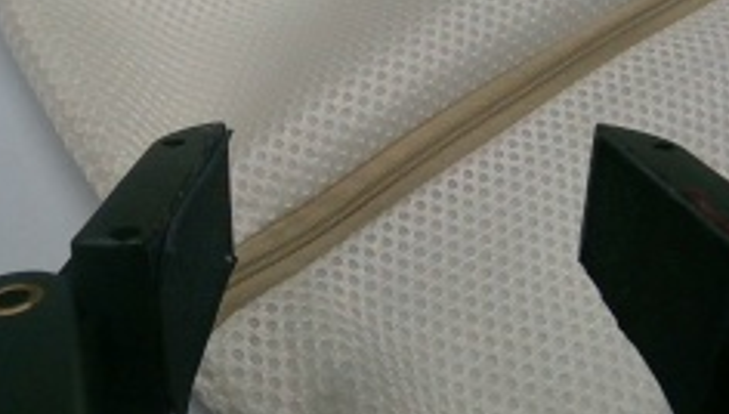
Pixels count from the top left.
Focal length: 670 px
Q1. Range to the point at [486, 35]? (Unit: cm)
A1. about 18.2 centimetres

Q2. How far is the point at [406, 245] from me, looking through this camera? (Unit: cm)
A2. about 16.2 centimetres

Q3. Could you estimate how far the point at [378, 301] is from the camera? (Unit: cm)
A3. about 15.2 centimetres

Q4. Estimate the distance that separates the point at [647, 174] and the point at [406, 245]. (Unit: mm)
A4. about 81 millimetres

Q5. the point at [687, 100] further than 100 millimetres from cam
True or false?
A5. true

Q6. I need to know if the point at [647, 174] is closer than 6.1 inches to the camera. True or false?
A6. true

